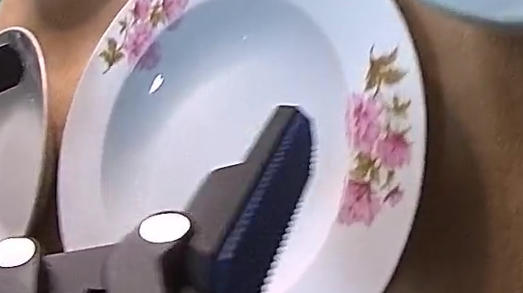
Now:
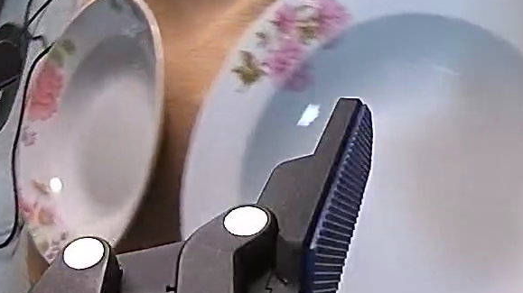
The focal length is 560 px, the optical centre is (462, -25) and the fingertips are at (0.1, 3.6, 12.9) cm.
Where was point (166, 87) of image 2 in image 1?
[52, 112]
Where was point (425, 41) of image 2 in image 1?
[248, 16]
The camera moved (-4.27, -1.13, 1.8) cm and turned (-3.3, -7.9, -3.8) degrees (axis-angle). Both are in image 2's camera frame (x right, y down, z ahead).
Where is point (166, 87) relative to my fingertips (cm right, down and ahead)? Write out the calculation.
Same point in image 1: (52, 112)
Lens distortion: too large to triangulate
Estimated depth ≈ 29.2 cm
Right of the camera ≈ -17.5 cm
Down from the camera ≈ 6.6 cm
From the fingertips = (right, down, depth) − fingertips = (-17.5, 6.6, 29.2) − (0.1, 3.6, 12.9) = (-17.6, 3.0, 16.3) cm
Between the fingers? no
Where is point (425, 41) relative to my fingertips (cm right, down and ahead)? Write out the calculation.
Same point in image 1: (248, 16)
Lens distortion: too large to triangulate
Estimated depth ≈ 22.2 cm
Right of the camera = (x − centre x) × depth ÷ focal length = (425 − 462) × 22.2 ÷ 560 = -1.5 cm
Down from the camera = (y − centre y) × depth ÷ focal length = (41 − (-25)) × 22.2 ÷ 560 = 2.6 cm
From the fingertips = (right, down, depth) − fingertips = (-1.5, 2.6, 22.2) − (0.1, 3.6, 12.9) = (-1.6, -1.0, 9.3) cm
Between the fingers? no
